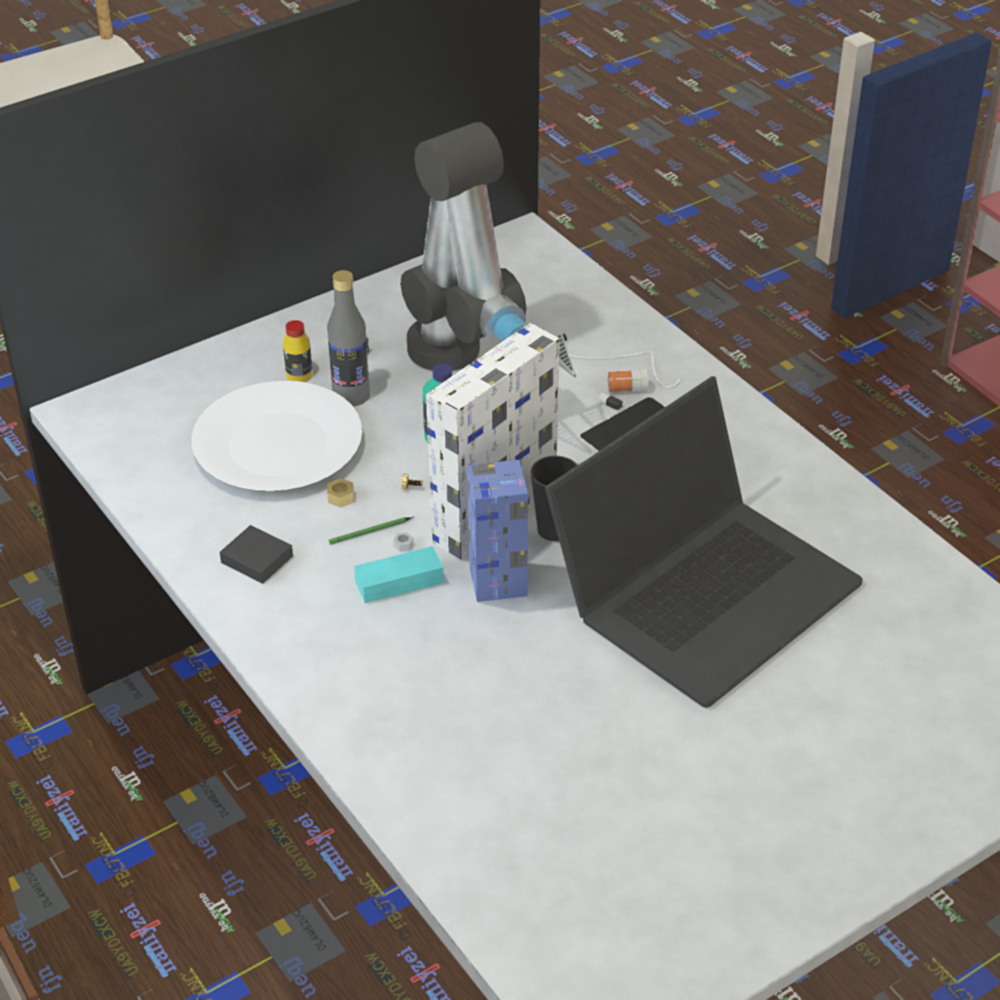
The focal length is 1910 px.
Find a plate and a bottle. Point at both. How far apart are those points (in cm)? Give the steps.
Plate: pixel (276, 435), depth ~ 296.3 cm
Bottle: pixel (347, 344), depth ~ 293.7 cm
Offset in the image plane ~ 17.9 cm
Depth offset = 296.3 - 293.7 = 2.6 cm
Total distance = sqrt(offset in the image plane**2 + depth offset**2) = sqrt(17.9**2 + 2.6**2) = 18.1 cm
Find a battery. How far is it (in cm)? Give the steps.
Location: (627, 381)
Edge pixels: (608, 381), (647, 380)
Size in the image = sqrt((647 - 608)**2 + (381 - 380)**2) = 39 px
Actual size ~ 6.2 cm
Depth = focal length * actual size / size in the image = 1910 * 6.2 / 39 = 303.6 cm
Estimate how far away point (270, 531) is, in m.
2.806
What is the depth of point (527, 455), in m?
2.769
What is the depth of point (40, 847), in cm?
320.8
